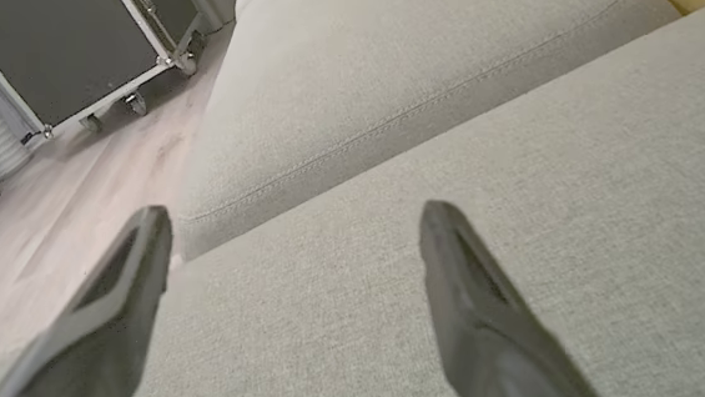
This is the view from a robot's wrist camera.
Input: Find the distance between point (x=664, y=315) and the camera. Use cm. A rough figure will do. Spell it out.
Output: Twenty-three centimetres
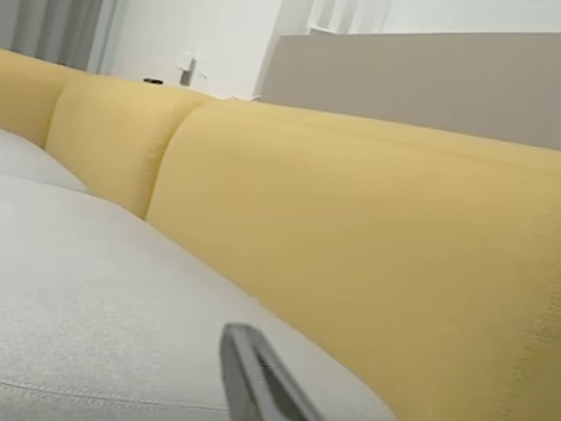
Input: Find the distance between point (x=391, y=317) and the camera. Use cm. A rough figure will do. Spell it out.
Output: Ninety-four centimetres
